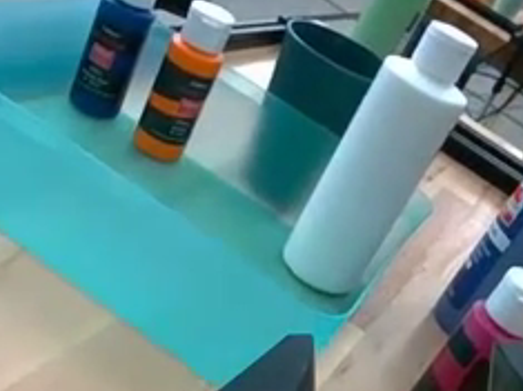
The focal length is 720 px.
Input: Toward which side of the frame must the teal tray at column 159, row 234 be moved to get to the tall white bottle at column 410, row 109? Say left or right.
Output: right
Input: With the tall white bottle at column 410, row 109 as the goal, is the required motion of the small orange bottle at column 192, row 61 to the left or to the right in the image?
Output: right
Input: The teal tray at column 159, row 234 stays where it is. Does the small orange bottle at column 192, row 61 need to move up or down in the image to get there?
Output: down
